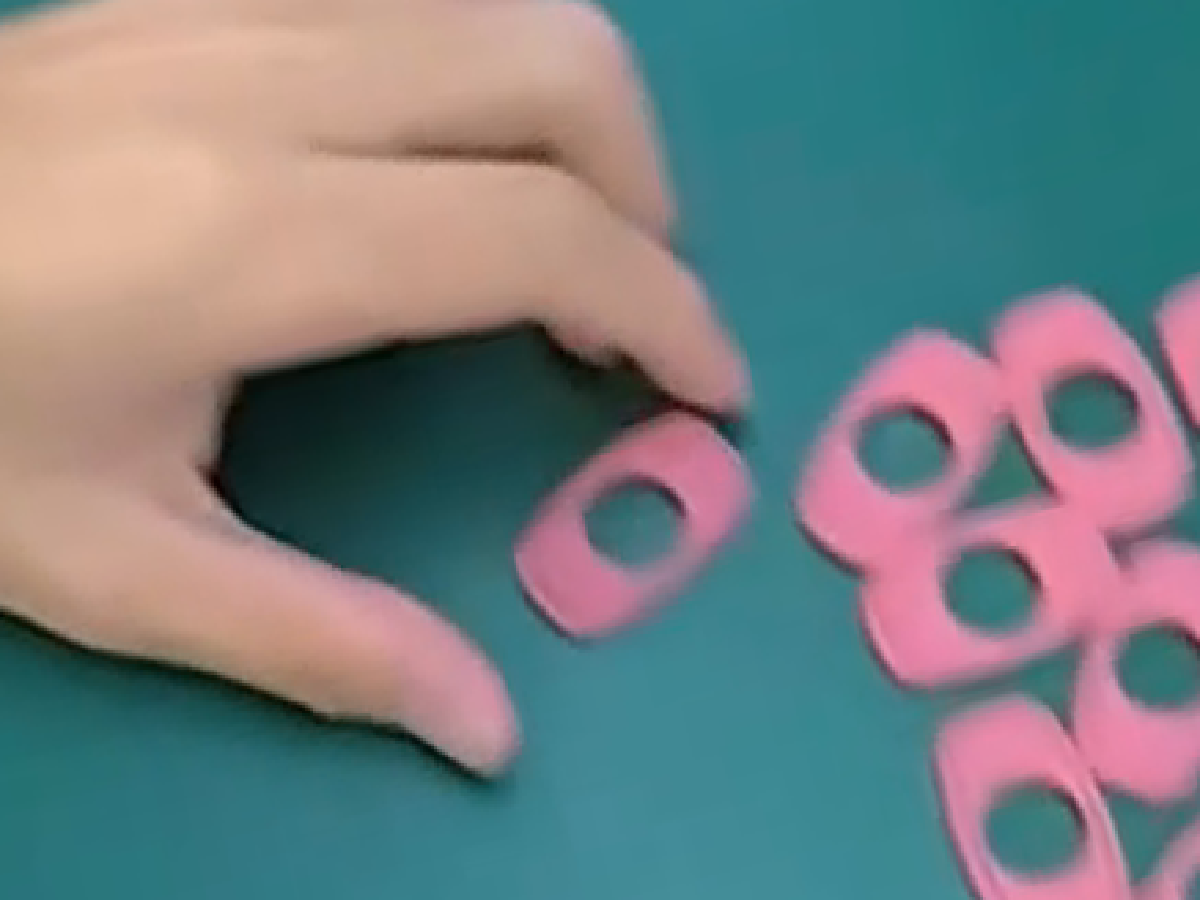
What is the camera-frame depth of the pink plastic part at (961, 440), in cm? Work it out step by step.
Edges: (974, 349), (829, 558)
Real size across the view ≈ 3.3 cm
Size in the image = √((974 − 829)² + (558 − 349)²) = 254 px
Focal length ≈ 2120 px
Depth = focal length × real size ÷ size in the image = 2120 × 3.3 ÷ 254 = 27.5 cm
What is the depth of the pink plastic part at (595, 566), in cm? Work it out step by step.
Edges: (537, 614), (730, 439)
Real size across the view ≈ 3.4 cm
Size in the image = √((730 − 537)² + (614 − 439)²) = 261 px
Depth = focal length × real size ÷ size in the image = 2120 × 3.4 ÷ 261 = 27.6 cm
